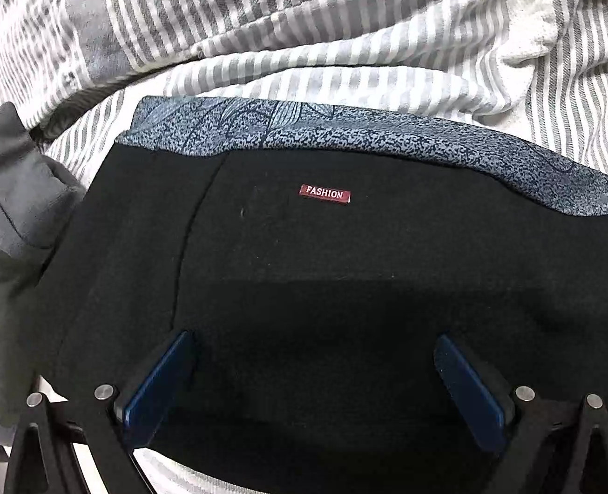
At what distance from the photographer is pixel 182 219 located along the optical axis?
0.424 feet

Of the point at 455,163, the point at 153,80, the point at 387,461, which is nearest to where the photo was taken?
the point at 387,461

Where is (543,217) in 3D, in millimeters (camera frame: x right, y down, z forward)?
(134, -17, 120)

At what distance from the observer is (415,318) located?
0.11m

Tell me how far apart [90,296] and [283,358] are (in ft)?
0.34

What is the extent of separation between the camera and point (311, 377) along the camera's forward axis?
10.2 cm

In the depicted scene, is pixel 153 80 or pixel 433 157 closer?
pixel 433 157

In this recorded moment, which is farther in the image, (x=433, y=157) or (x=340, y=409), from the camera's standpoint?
(x=433, y=157)

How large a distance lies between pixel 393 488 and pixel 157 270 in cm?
14.1

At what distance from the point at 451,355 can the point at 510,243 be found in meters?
0.07

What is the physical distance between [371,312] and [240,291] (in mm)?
53

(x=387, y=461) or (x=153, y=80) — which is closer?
(x=387, y=461)

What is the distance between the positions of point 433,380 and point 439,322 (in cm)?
2.4

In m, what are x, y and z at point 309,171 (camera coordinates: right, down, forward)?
(0.002, -0.035, 0.130)

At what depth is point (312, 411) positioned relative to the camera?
0.10m

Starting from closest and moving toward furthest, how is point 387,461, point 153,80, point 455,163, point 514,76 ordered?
point 387,461, point 455,163, point 514,76, point 153,80

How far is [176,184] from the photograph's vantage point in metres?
0.14

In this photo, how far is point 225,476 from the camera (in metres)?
0.09

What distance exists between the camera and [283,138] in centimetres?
13.4

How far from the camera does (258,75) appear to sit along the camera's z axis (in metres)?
0.20

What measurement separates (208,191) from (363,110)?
94 mm

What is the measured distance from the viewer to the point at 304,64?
0.19 m

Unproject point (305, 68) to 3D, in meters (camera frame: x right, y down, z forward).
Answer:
(0.000, -0.139, 0.193)
